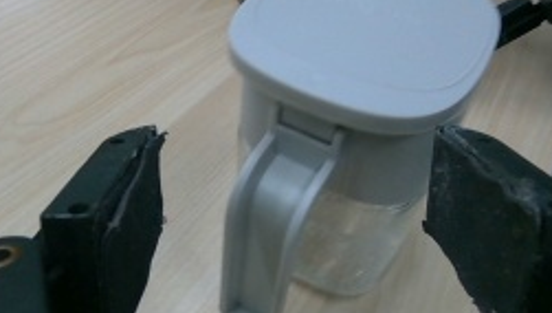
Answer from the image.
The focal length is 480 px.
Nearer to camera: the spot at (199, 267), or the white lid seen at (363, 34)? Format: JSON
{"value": "white lid seen at (363, 34)"}
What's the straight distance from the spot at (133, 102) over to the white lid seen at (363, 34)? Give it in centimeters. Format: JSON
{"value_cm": 17.6}
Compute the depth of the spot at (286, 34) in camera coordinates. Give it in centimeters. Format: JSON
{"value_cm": 13.7}
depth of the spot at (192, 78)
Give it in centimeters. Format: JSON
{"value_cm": 29.8}
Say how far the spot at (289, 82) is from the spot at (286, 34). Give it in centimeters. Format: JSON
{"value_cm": 2.1}
